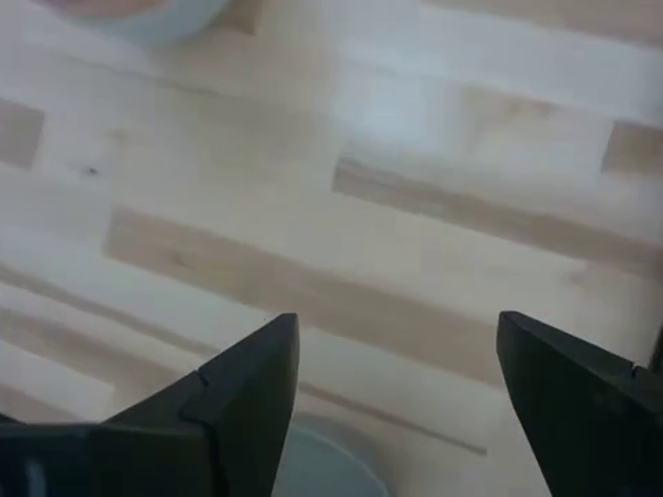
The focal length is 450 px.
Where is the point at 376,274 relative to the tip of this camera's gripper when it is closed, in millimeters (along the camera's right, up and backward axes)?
(13, 3, -180)

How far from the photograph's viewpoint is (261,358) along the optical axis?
0.262 ft

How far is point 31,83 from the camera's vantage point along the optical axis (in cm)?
34.7

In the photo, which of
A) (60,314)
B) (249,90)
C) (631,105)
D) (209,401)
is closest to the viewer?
(209,401)

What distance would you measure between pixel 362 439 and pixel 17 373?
267mm

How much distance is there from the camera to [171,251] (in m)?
0.321

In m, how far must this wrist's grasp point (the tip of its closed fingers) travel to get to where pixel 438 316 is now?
0.180

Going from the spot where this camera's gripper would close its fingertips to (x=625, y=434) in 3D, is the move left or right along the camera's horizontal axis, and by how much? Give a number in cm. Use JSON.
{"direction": "right", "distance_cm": 2.6}

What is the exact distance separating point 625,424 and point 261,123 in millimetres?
282

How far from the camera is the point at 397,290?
0.285 meters

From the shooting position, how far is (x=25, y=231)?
349mm

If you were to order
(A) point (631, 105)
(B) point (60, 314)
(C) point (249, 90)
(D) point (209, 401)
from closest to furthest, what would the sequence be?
(D) point (209, 401) < (A) point (631, 105) < (C) point (249, 90) < (B) point (60, 314)

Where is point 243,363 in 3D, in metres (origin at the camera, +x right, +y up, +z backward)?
(-0.015, -0.020, -0.078)

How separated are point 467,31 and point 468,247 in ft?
0.444

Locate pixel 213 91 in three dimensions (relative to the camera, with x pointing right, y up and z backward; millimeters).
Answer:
(-81, 108, -314)

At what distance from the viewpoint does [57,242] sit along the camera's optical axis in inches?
13.48

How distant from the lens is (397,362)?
285mm

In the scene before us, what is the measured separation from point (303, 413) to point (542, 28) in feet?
0.941

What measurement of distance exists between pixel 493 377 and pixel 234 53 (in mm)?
274

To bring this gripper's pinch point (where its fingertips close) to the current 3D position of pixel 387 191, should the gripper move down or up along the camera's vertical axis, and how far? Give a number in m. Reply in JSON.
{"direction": "up", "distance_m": 0.056}

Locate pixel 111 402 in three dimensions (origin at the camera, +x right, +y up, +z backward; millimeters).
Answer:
(-160, -112, -333)

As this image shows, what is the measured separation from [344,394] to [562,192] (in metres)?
0.186

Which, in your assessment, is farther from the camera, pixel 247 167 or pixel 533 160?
pixel 247 167

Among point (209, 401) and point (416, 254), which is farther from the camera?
point (416, 254)

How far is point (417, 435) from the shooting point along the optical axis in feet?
0.926

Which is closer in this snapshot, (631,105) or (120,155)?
(631,105)

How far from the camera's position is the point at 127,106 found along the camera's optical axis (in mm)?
329
